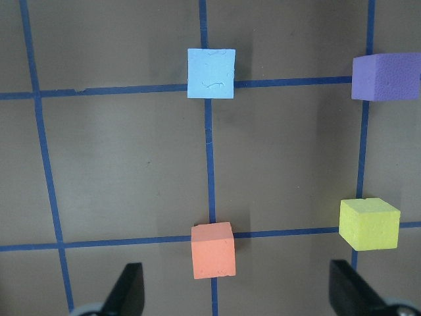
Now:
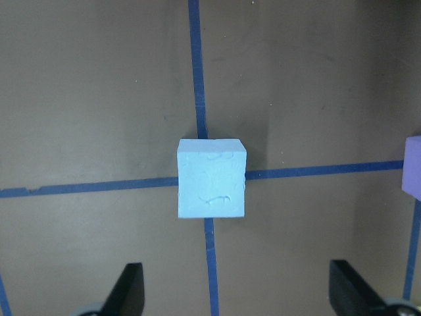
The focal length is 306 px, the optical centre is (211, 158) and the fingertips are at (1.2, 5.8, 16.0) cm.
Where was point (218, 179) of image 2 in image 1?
[215, 69]
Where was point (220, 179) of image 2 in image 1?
[216, 69]
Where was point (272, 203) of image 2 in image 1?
[255, 107]
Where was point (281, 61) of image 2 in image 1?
out of view
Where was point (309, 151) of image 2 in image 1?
[282, 66]
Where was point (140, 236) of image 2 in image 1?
[157, 131]
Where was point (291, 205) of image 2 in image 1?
[269, 108]
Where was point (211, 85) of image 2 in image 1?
[212, 14]
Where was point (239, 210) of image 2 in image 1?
[230, 93]
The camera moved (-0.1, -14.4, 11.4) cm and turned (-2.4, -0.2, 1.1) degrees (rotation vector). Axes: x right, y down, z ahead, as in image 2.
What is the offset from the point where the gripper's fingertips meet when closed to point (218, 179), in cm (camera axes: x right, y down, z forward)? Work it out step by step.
Same point in image 1: (215, 69)
Lens distortion: small
With the camera's turn undone = (215, 69) rotated by (2.4, 0.2, -1.1) degrees = (214, 55)
Disparity in y = 55 - 179 = -124 px
Pixels from centre = 55 - 158 = -103 px
Depth = (focal length × move down - pixels from centre × move ahead) / disparity = (306 × (-14.4) - (-103) × 11.4) / (-124) = (-4406.4 - (-1174.2)) / (-124) = -3232.2 / (-124) = 26.1 cm
Right of the camera = (x - centre x) × depth / focal length = (218 - 211) × 26.1 / 306 = 0.6 cm
Down from the camera = (y - centre y) × depth / focal length = (179 - 158) × 26.1 / 306 = 1.8 cm
Offset = (right, down, depth) - fingertips = (0.6, 1.8, 26.1) - (1.2, 5.8, 16.0) = (-0.6, -4.0, 10.1) cm
Between the fingers? no
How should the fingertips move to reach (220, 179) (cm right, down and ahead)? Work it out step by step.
Same point in image 1: (216, 69)
Lens distortion: small
With the camera's turn undone = (216, 69) rotated by (2.4, 0.2, -1.1) degrees = (215, 55)
Disparity in y = 55 - 179 = -124 px
Pixels from centre = 55 - 158 = -103 px
Depth = (focal length × move down - pixels from centre × move ahead) / disparity = (306 × (-14.4) - (-103) × 11.4) / (-124) = (-4406.4 - (-1174.2)) / (-124) = -3232.2 / (-124) = 26.1 cm
Right of the camera = (x - centre x) × depth / focal length = (220 - 211) × 26.1 / 306 = 0.8 cm
Down from the camera = (y - centre y) × depth / focal length = (179 - 158) × 26.1 / 306 = 1.8 cm
Offset = (right, down, depth) - fingertips = (0.8, 1.8, 26.1) - (1.2, 5.8, 16.0) = (-0.4, -4.0, 10.1) cm
Between the fingers? no
